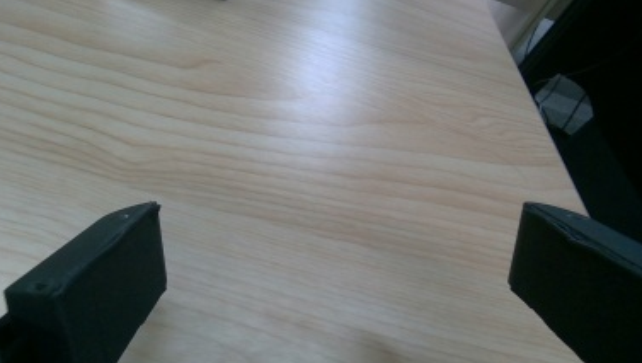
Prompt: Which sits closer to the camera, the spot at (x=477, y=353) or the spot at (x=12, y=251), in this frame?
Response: the spot at (x=12, y=251)

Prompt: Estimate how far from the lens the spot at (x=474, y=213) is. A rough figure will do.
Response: about 164mm

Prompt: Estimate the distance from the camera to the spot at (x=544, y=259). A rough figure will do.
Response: about 81mm

